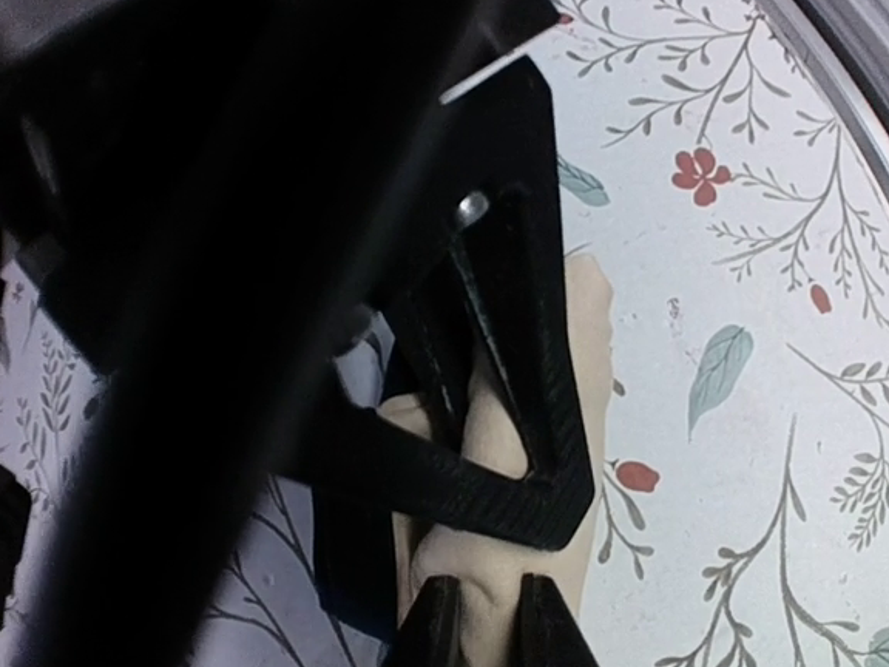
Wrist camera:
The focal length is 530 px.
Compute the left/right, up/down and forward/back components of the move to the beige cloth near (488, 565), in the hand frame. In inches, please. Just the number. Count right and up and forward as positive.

(0.0, 0.5, -0.1)

